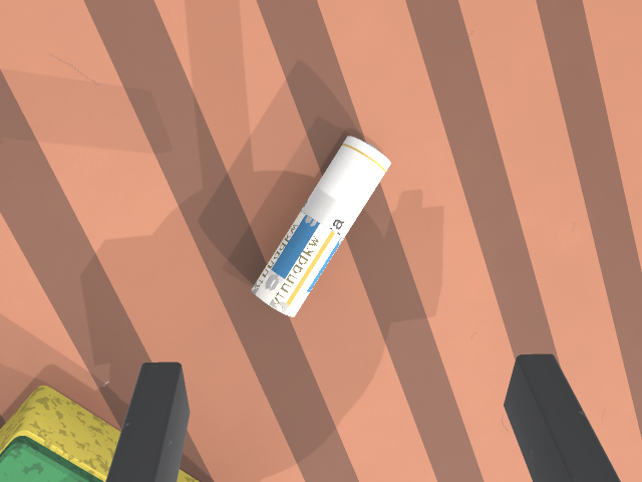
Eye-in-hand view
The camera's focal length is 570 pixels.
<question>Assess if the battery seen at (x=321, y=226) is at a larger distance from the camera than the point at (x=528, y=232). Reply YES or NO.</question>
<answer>NO.</answer>
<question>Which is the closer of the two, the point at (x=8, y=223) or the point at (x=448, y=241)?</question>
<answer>The point at (x=8, y=223).</answer>
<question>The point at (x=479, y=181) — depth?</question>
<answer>228mm.</answer>
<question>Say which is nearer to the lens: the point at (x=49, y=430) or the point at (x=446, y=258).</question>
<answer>The point at (x=49, y=430).</answer>
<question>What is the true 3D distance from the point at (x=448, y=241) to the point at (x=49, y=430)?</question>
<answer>156mm.</answer>
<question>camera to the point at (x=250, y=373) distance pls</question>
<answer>217mm.</answer>
